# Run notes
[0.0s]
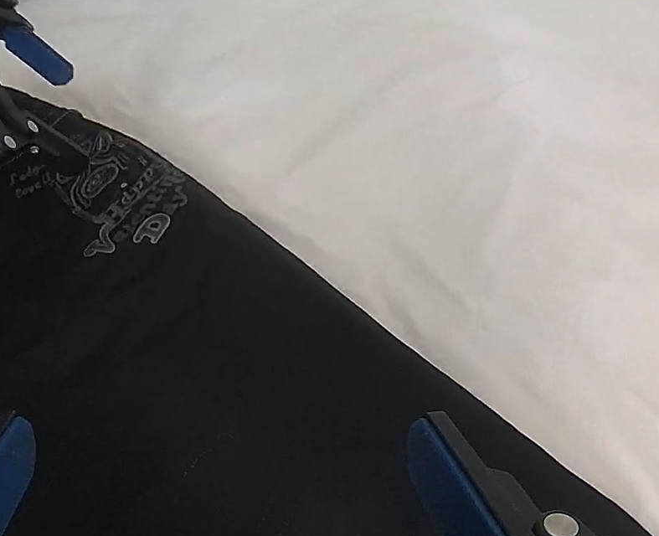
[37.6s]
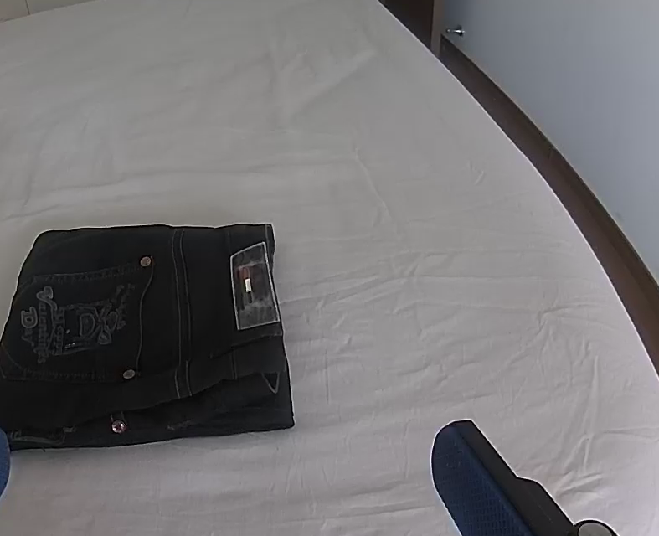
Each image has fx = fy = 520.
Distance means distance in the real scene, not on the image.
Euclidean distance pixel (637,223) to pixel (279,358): 143.5 cm
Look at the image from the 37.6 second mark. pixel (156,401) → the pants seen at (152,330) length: 7.8 cm
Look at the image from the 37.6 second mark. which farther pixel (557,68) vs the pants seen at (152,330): pixel (557,68)
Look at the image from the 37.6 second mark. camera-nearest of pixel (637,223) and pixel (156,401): pixel (156,401)
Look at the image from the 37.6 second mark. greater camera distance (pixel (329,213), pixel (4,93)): pixel (4,93)
